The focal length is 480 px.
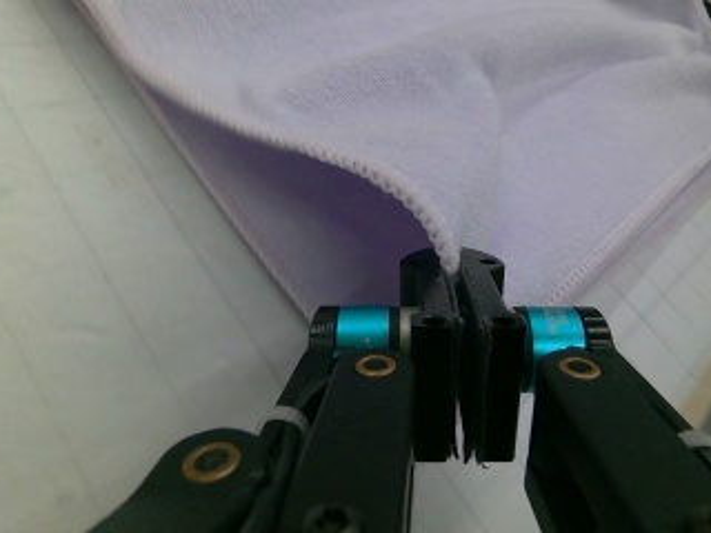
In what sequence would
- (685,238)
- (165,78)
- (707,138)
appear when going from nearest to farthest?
(165,78), (685,238), (707,138)

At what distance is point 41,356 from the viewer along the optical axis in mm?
102

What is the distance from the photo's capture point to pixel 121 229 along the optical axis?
4.77 inches

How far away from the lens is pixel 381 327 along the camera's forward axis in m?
0.082

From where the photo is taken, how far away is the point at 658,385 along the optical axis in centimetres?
14.8

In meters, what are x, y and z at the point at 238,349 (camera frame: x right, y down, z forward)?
(-0.026, 0.019, 0.114)

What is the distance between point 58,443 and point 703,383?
0.185 meters

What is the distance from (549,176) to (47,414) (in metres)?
0.175

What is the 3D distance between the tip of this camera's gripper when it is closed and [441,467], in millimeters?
40

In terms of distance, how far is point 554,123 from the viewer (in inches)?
8.18

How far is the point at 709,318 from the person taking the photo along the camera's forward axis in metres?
0.174

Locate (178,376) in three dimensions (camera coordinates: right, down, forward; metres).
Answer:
(-0.037, 0.024, 0.107)

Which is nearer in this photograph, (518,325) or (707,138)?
(518,325)

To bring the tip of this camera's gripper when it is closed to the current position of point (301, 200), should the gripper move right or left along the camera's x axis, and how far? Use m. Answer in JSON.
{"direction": "left", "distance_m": 0.034}

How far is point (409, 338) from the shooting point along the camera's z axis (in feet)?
0.268

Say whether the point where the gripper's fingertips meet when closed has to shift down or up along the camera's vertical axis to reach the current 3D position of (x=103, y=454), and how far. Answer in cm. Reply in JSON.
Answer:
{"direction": "down", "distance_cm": 2.8}

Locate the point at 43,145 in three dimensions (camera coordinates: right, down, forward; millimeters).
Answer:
(-77, -30, 127)

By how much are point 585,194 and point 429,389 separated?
0.469 feet

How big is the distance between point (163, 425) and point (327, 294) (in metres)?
0.043

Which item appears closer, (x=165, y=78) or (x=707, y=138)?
(x=165, y=78)

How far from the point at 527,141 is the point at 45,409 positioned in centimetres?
18.2

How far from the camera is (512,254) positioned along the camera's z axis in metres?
0.158

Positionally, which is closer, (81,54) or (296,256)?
(296,256)

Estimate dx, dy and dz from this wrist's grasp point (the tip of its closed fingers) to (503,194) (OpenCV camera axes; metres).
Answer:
(0.034, -0.034, 0.060)

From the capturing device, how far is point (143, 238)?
122 millimetres

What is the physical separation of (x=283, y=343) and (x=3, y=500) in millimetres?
57

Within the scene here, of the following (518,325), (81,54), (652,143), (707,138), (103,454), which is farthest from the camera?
(707,138)
